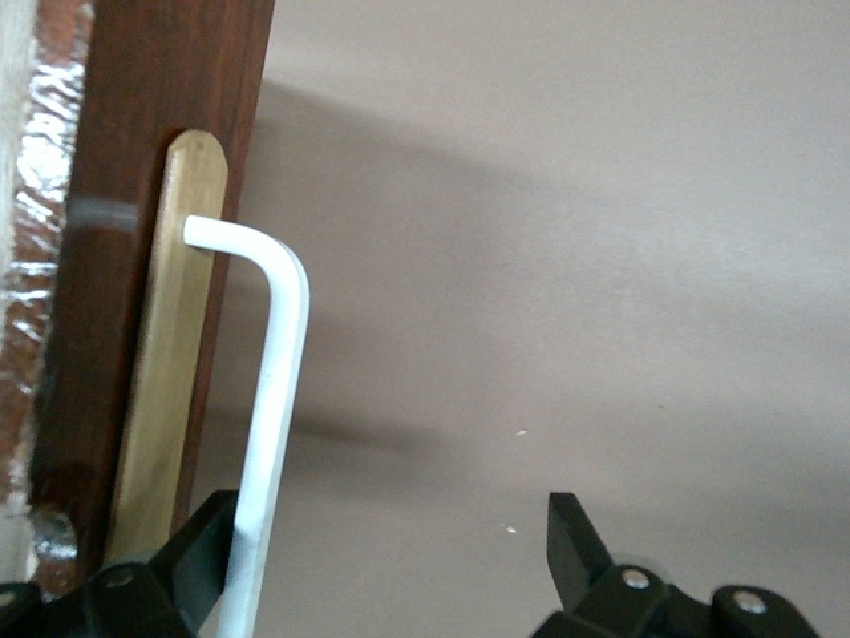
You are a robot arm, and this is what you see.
Operator: Please say distance from gripper finger tip until the handle @ 272,399.
Robot: 64 millimetres.
